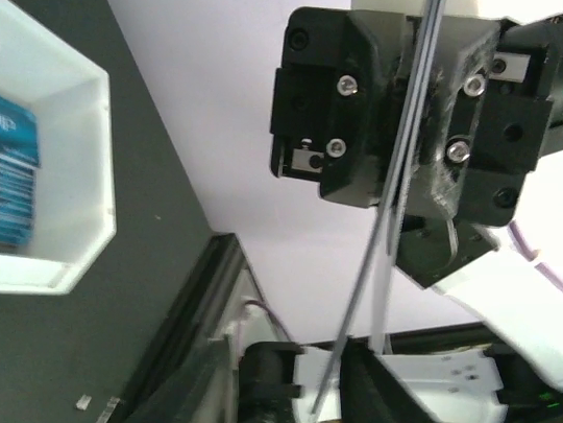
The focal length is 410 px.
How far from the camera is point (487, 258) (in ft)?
0.92

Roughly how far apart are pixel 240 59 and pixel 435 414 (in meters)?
0.49

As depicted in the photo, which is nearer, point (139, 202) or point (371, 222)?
point (139, 202)

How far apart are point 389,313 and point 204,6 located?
1.930 feet

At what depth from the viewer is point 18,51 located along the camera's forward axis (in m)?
0.29

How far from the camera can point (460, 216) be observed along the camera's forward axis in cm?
15.3

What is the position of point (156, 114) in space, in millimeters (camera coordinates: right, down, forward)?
(-170, -132, 561)

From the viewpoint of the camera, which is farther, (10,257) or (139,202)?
(139,202)

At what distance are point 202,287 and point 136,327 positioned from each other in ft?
0.52

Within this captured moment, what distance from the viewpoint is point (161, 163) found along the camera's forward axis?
1.785ft

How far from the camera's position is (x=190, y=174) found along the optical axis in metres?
0.68

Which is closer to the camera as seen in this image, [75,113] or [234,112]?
[75,113]

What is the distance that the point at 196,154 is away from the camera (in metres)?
0.66

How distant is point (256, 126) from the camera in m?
0.62

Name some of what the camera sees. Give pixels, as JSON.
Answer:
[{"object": "cards", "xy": [392, 228]}]

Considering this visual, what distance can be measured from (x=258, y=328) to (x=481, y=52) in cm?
66.4

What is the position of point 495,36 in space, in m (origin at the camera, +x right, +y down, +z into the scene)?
(0.062, -0.051, 0.118)

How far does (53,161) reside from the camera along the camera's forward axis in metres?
0.33
